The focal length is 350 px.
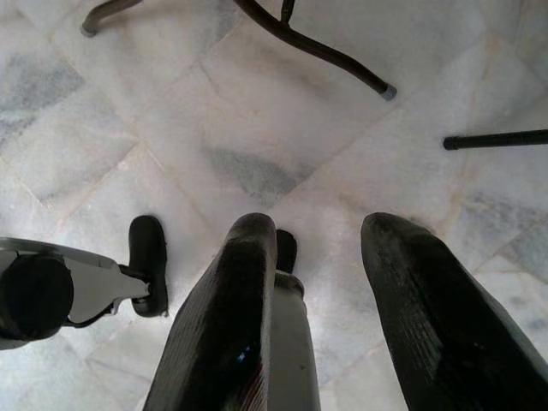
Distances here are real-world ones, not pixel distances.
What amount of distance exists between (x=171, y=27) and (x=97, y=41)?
0.163 m

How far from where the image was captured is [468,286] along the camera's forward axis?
0.207 ft

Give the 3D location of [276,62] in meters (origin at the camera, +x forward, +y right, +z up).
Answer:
(0.678, 0.003, 0.273)

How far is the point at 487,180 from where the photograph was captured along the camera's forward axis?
642mm

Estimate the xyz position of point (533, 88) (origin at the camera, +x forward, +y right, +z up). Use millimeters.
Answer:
(638, 478, 208)

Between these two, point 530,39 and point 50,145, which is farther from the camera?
point 50,145

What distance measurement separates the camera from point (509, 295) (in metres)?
0.635

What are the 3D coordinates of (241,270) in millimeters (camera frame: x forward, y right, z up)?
(64, -6, -13)

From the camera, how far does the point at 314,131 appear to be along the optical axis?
2.190ft

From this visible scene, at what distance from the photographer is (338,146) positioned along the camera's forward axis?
66.3 centimetres

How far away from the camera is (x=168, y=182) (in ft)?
2.259

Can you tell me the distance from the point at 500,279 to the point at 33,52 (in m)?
1.045

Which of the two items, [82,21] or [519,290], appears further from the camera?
[82,21]

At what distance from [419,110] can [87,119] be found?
663mm

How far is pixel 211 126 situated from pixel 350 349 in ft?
1.662

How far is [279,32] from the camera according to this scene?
531 millimetres

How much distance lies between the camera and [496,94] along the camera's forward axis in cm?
64.4

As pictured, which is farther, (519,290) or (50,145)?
(50,145)

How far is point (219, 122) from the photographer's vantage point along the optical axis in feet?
2.246

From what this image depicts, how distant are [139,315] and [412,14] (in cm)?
78.3

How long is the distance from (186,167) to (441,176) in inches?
19.30
